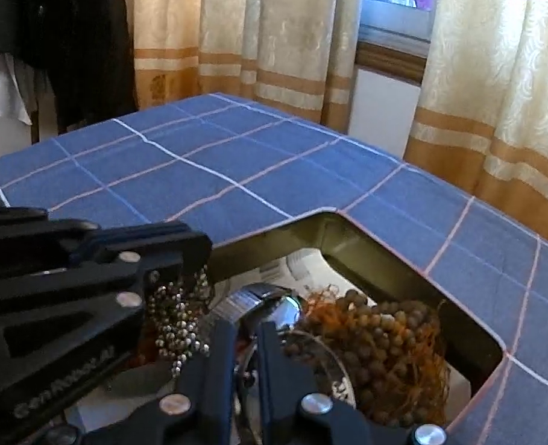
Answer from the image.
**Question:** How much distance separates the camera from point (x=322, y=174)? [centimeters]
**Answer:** Roughly 37.5 centimeters

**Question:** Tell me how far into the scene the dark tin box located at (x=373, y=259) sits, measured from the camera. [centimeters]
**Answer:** Roughly 23.0 centimeters

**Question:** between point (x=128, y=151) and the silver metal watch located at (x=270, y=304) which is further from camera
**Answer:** Point (x=128, y=151)

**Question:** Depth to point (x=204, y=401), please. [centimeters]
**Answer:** Roughly 7.8 centimeters

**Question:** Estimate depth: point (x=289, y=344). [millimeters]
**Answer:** Roughly 157 millimeters

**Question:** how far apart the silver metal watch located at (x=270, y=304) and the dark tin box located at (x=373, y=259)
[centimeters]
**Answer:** Roughly 7.3 centimeters

